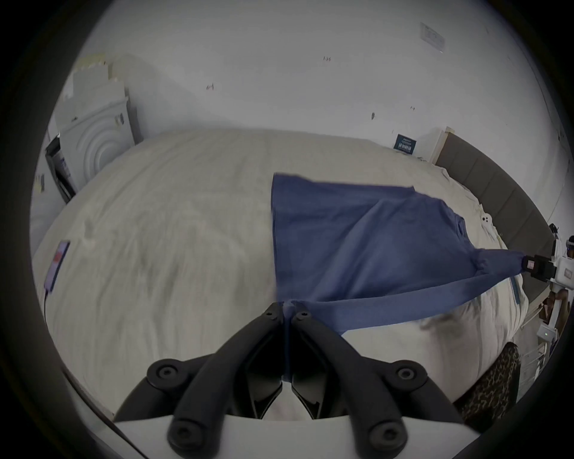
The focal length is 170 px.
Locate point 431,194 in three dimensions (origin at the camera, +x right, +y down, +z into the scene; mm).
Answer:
(563, -137, 499)

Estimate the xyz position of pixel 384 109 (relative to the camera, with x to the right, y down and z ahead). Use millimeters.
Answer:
(601, -746, 762)

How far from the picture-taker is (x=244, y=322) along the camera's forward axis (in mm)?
192

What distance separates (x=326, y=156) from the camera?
0.59 meters

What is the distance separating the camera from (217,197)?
34.7 cm

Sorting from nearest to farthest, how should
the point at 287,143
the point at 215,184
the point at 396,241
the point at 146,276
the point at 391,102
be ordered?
the point at 146,276, the point at 396,241, the point at 215,184, the point at 287,143, the point at 391,102

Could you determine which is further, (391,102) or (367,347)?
(391,102)

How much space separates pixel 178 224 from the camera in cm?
28.7

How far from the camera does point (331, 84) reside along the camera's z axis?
69.2cm

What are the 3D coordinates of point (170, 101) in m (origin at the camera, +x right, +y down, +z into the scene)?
(-0.749, -0.822, 0.700)

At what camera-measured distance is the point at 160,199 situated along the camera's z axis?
32.8 centimetres

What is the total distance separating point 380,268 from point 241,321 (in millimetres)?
223

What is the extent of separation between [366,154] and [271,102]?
0.60 metres

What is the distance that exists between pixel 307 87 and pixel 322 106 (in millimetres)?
142

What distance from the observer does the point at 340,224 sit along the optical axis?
312 mm

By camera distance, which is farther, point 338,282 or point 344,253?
point 344,253

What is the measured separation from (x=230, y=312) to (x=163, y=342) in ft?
0.35

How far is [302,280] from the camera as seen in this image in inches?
9.18

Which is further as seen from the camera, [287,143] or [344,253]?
[287,143]

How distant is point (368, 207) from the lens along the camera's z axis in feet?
1.16

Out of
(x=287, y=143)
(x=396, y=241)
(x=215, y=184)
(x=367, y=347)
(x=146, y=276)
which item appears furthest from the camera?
(x=287, y=143)

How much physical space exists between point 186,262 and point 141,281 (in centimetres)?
9.1

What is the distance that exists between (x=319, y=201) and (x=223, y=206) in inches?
7.92
